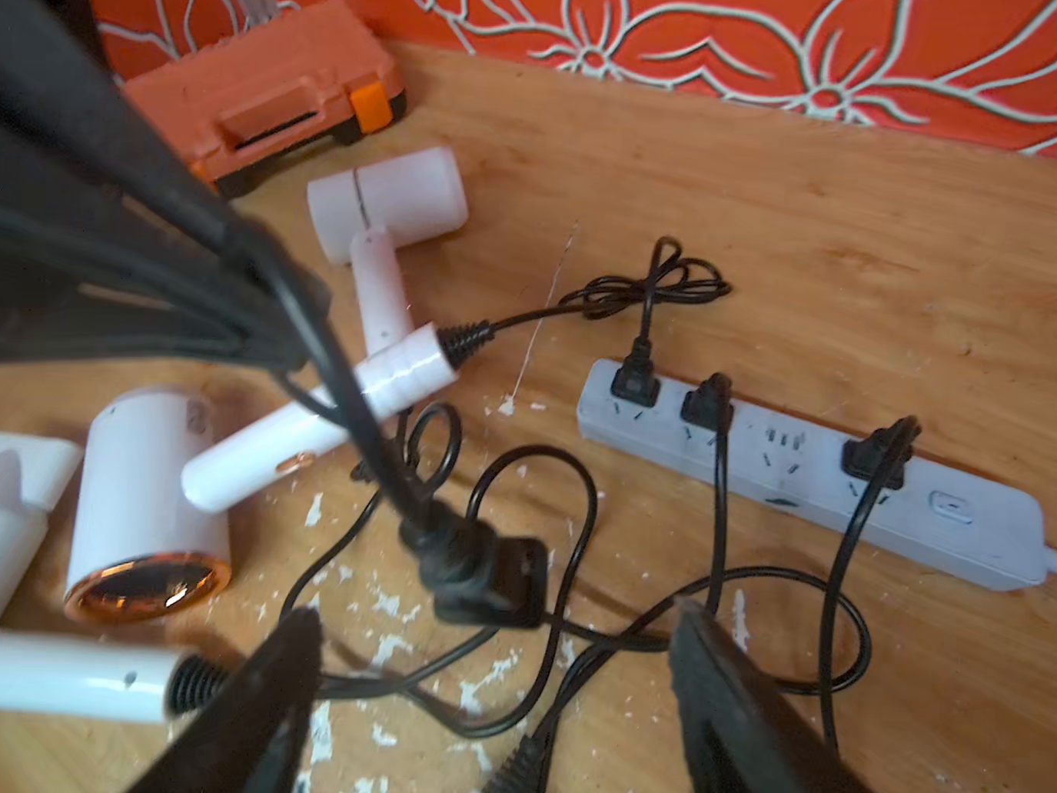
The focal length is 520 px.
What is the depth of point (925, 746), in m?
0.24
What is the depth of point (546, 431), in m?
0.35
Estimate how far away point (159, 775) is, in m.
0.06
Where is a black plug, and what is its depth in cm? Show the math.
Location: (706, 402)
Opposite edges: (702, 426), (720, 373)
Apparent size = √((720 - 702)² + (426 - 373)²) = 56 px
Real size ≈ 3.1 cm
Depth = focal length × real size / apparent size = 520 × 3.1 / 56 = 28.8 cm
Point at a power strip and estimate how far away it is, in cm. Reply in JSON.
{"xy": [956, 521], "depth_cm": 25.9}
